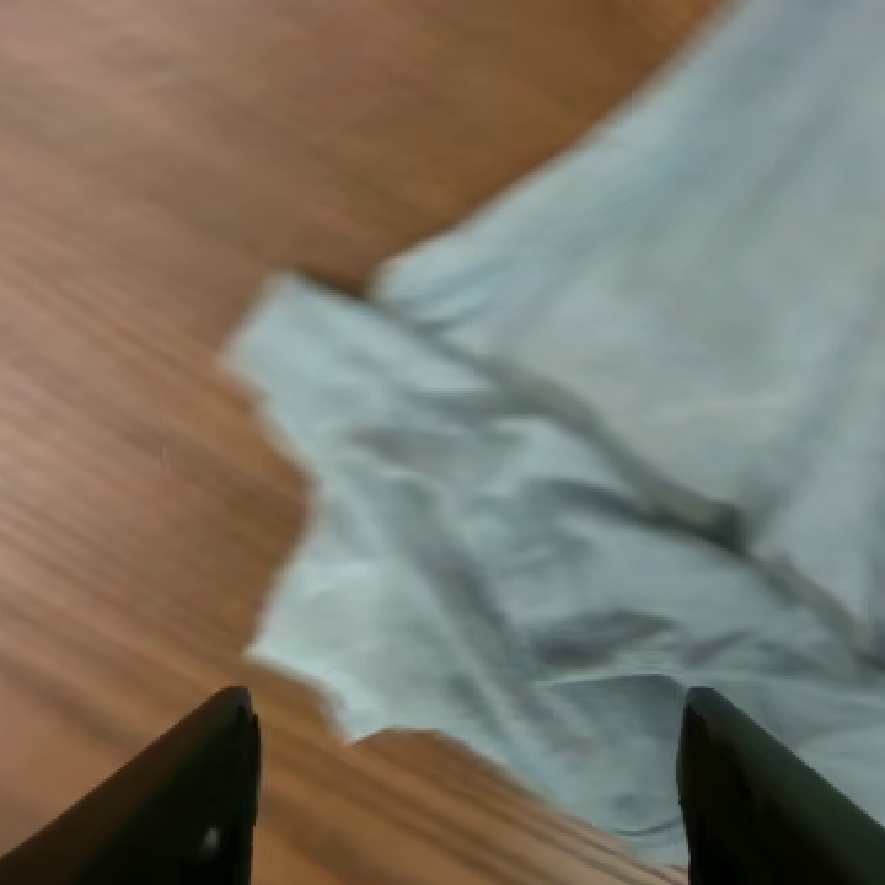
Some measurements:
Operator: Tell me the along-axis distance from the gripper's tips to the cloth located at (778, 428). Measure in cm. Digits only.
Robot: 13
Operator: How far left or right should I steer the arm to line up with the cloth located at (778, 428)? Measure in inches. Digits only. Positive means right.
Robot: +3
